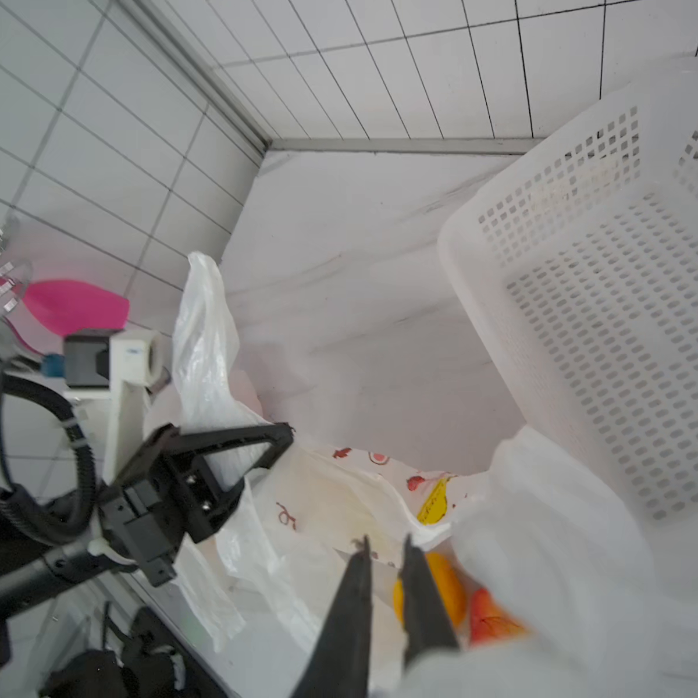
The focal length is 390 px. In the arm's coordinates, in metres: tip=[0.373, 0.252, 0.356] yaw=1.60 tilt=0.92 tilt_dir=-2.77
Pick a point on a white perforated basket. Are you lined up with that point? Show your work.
White perforated basket: pixel (690, 303)
Going straight down, the gripper lands at: (529, 532)
Offset right in the picture ≈ 0.173 m
Offset up in the picture ≈ 0.193 m
Picture right, in the arm's axes = (cos(yaw), sin(yaw)) = (cos(1.60), sin(1.60)) = (-0.029, 1.000)
Picture up, in the arm's axes = (-sin(yaw), cos(yaw)) = (-1.000, -0.029)
Move = offset right × picture right + offset up × picture up = 0.173 × (-0.029, 1.000) + 0.193 × (-1.000, -0.029) = (-0.198, 0.167) m
Target = tip + move = (0.373, 0.252) + (-0.198, 0.167) = (0.175, 0.419) m
Distance to move = √((-0.198)² + 0.167²) = 0.259 m
Lined up (within 0.02 m)? 0.259 ≥ 0.02, so no
